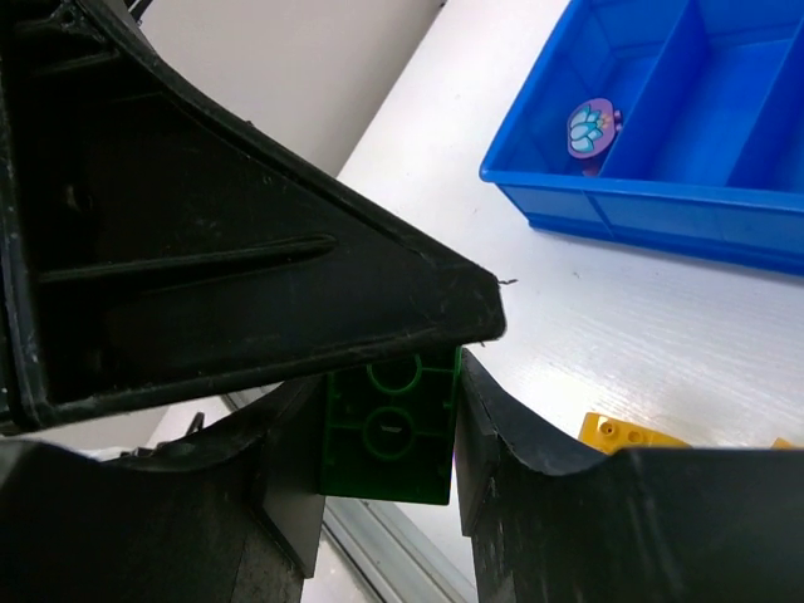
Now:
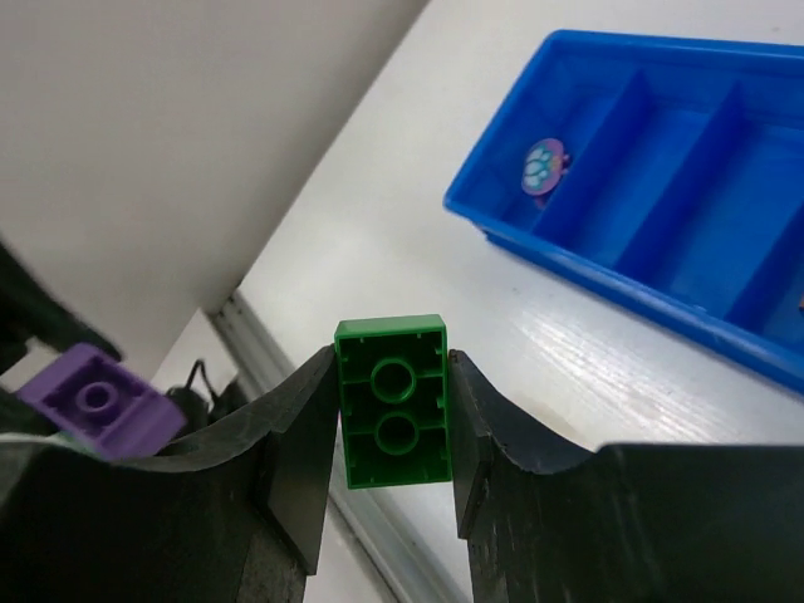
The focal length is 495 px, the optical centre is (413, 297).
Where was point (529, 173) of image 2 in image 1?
[576, 138]
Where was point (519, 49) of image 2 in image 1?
[535, 43]
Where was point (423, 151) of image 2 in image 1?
[441, 158]
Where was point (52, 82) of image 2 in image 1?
hidden
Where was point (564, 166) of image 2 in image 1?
[617, 122]
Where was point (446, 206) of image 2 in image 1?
[483, 178]
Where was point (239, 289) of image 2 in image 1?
hidden
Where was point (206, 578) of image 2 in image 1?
on the gripper
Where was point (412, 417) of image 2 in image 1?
moved
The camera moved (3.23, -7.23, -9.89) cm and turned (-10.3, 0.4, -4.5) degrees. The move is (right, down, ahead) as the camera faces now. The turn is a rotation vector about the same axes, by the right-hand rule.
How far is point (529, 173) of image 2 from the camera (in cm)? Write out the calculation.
In image 1: (576, 138)
Lens distortion: small
With the camera's turn undone = (576, 138) rotated by (10.3, -0.4, 4.5) degrees = (601, 48)
Parallax in y = 48 − 173 = -125 px
Pixels from centre = 48 − 297 = -249 px
Depth = (focal length × move down − pixels from centre × move ahead) ÷ parallax = (495 × (-7.23) − (-249) × (-9.89)) ÷ (-125) = (-3578.85 − 2462.61) ÷ (-125) = -6041.46 ÷ (-125) = 48.3 cm
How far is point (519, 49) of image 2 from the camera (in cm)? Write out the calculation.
In image 1: (535, 43)
Lens distortion: small
With the camera's turn undone = (535, 43) rotated by (10.3, -0.4, 4.5) degrees = (571, -69)
Parallax in y = -69 − 49 = -118 px
Pixels from centre = -69 − 297 = -366 px
Depth = (focal length × move down − pixels from centre × move ahead) ÷ parallax = (495 × (-7.23) − (-366) × (-9.89)) ÷ (-118) = (-3578.85 − 3619.74) ÷ (-118) = -7198.59 ÷ (-118) = 61.0 cm
